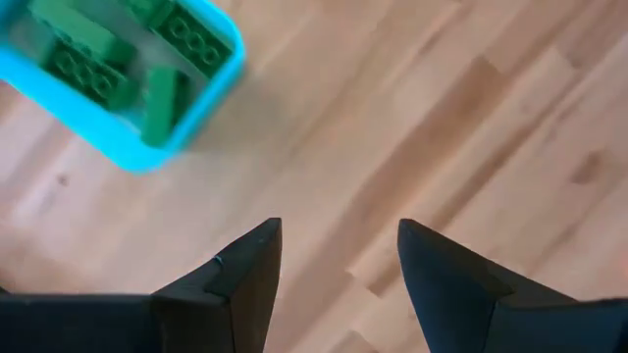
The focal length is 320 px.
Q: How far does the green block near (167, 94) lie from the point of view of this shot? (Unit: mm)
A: Roughly 250 millimeters
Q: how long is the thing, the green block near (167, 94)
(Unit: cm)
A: Roughly 6.3 centimeters
